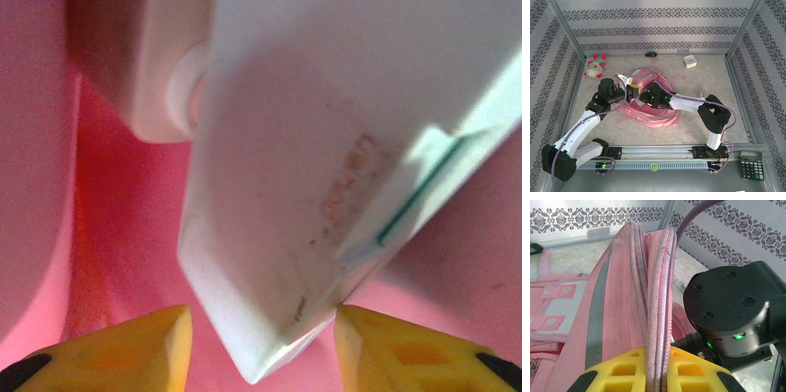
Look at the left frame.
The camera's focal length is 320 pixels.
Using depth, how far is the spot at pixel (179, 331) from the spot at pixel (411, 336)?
5.5 centimeters
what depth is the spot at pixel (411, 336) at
7.2 centimeters
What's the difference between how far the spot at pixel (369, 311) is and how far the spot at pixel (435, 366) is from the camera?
2.4 centimeters
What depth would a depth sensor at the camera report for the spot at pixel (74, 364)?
6.0 centimeters
